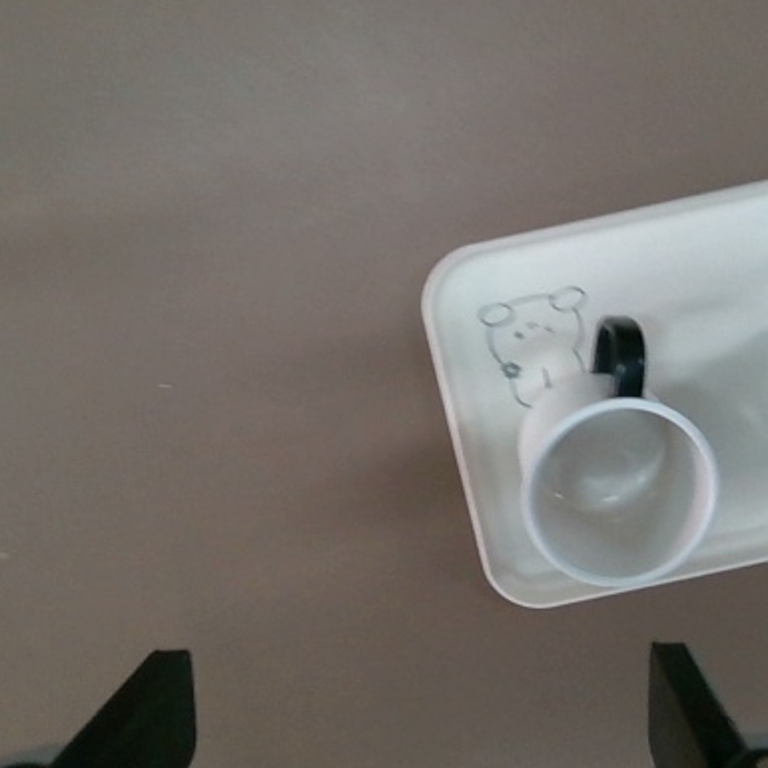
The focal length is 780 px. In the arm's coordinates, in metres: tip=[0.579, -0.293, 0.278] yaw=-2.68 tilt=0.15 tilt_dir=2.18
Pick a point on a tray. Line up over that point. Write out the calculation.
Tray: at (715, 272)
Going straight down, the gripper lands at: (445, 369)
Gap right in the image: about 0.151 m
Gap up in the image: about 0.050 m
Image right, in the arm's axes = (cos(yaw), sin(yaw)) = (cos(-2.68), sin(-2.68)) = (-0.895, -0.445)
Image up, in the arm's axes = (-sin(yaw), cos(yaw)) = (0.445, -0.895)
Move = gap right * image right + gap up * image up = 0.151 * (-0.895, -0.445) + 0.050 * (0.445, -0.895) = (-0.113, -0.112) m
New position = tip + move = (0.579, -0.293) + (-0.113, -0.112) = (0.466, -0.405) m
Distance to move = sqrt((-0.113)^2 + (-0.112)^2) = 0.159 m
Lined up before moving (within 0.02 m)? 0.159 >= 0.02, so no
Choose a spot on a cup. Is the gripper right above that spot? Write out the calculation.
Cup: at (617, 467)
Going straight down, the gripper lands at: (445, 369)
Gap right in the image: about 0.098 m
Gap up in the image: about -0.063 m
Image right, in the arm's axes = (cos(yaw), sin(yaw)) = (cos(-2.68), sin(-2.68)) = (-0.895, -0.445)
Image up, in the arm's axes = (-sin(yaw), cos(yaw)) = (0.445, -0.895)
Move = gap right * image right + gap up * image up = 0.098 * (-0.895, -0.445) + (-0.063) * (0.445, -0.895) = (-0.116, 0.013) m
New position = tip + move = (0.579, -0.293) + (-0.116, 0.013) = (0.463, -0.280) m
Distance to move = sqrt((-0.116)^2 + 0.013^2) = 0.117 m
Lined up (within 0.02 m)? 0.117 >= 0.02, so no
